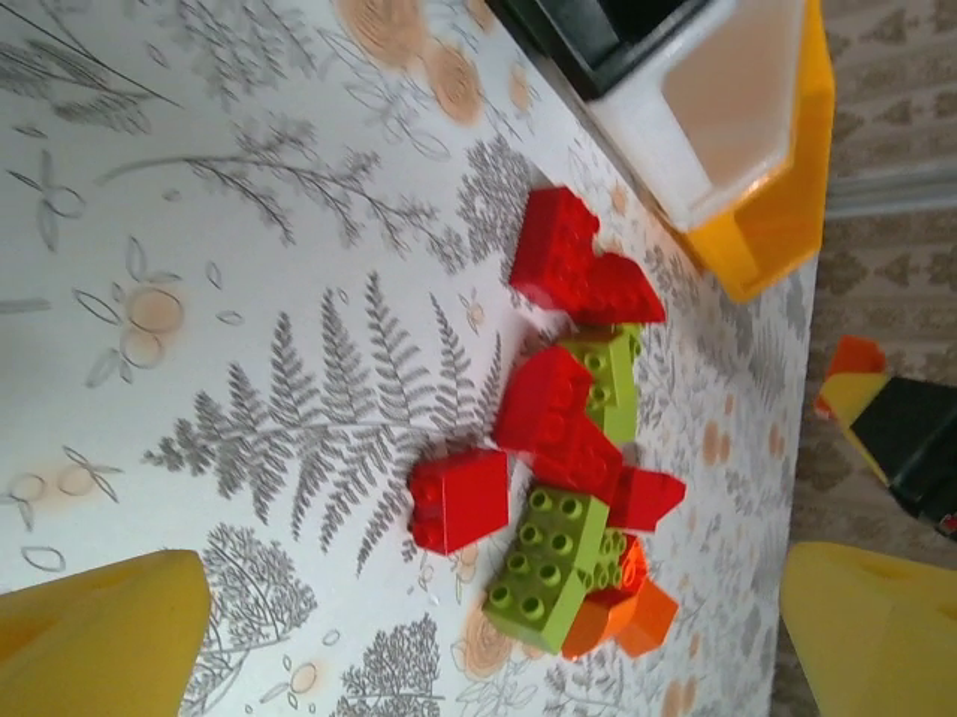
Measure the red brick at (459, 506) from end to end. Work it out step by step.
Actual size: about 3.7 cm
Edges: (459, 451), (459, 550)
Size in the image = 550 - 451 = 99 px
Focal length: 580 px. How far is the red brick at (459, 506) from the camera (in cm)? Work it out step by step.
Distance from the camera = focal length * actual size / size in the image = 580 * 3.7 / 99 = 21.7 cm
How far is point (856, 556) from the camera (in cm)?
8.3
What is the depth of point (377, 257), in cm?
20.0
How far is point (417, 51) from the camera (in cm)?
21.1
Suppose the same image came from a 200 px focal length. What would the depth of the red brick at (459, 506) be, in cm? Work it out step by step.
Distance from the camera = focal length * actual size / size in the image = 200 * 3.7 / 99 = 7.5 cm
